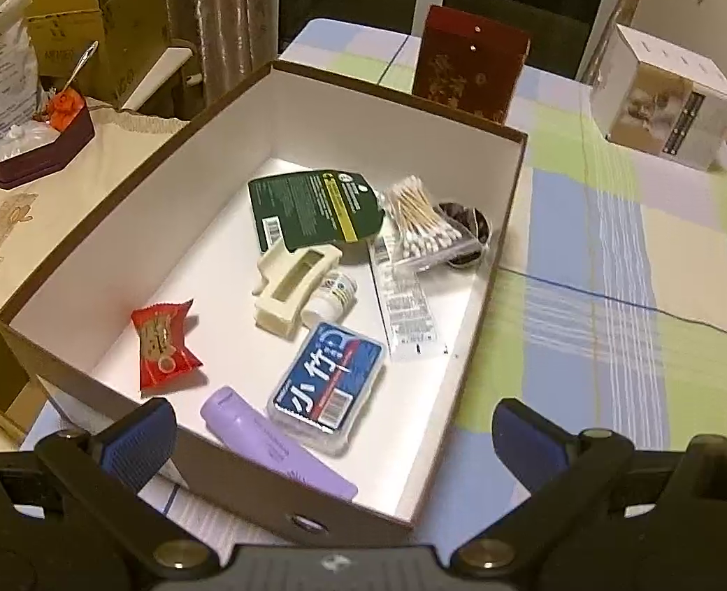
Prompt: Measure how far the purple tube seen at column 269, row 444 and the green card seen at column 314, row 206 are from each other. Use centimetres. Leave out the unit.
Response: 21.7

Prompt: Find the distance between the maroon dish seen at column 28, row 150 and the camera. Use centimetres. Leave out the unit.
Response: 84.2

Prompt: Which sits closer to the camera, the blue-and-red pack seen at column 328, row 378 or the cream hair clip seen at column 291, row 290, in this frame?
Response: blue-and-red pack

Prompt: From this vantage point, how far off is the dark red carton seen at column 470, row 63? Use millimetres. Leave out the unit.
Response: 483

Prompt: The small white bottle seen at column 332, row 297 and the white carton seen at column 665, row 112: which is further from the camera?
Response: white carton

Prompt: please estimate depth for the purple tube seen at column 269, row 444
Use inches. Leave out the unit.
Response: 12.4

